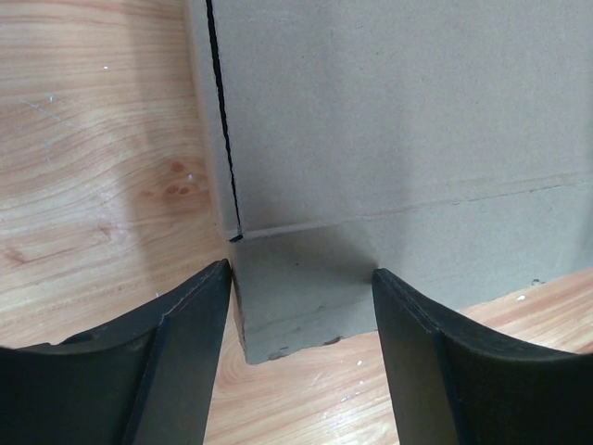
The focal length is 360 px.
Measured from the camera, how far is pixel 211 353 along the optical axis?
0.398ft

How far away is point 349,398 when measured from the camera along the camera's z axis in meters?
0.229

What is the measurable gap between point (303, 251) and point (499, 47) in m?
0.120

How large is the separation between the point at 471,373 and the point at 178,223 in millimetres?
146

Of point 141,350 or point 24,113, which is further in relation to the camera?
point 24,113

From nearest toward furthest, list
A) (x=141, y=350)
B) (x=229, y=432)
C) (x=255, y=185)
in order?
(x=141, y=350) < (x=255, y=185) < (x=229, y=432)

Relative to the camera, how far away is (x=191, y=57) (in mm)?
161

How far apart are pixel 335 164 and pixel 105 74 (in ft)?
0.347

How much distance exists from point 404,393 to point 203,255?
0.382 ft

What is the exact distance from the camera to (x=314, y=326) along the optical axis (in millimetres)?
153

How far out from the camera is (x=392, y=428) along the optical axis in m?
0.247

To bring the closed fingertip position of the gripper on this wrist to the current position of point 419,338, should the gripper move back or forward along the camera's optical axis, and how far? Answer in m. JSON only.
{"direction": "back", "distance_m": 0.060}

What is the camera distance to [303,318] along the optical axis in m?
0.149

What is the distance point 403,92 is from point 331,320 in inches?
3.83

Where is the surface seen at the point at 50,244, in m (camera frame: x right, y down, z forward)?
(-0.111, 0.008, 0.158)

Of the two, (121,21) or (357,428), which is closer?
(121,21)

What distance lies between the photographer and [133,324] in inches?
3.30

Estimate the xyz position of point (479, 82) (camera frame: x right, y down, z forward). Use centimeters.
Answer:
(7.5, -6.0, 15.1)

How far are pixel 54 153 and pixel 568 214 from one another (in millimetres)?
242

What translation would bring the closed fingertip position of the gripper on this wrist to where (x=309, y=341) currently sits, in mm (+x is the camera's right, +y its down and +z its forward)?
(4, 31, 6)

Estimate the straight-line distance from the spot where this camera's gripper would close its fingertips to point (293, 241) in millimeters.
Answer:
17

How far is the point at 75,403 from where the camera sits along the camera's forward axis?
55 mm

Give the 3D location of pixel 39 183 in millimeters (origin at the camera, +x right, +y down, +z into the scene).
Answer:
(-112, -18, 152)

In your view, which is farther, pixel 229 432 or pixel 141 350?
pixel 229 432

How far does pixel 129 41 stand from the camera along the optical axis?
15.3 cm

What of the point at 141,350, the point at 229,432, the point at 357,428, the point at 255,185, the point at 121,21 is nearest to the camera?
the point at 141,350

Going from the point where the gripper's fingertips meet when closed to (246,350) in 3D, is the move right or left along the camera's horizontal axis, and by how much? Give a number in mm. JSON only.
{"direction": "left", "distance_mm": 22}
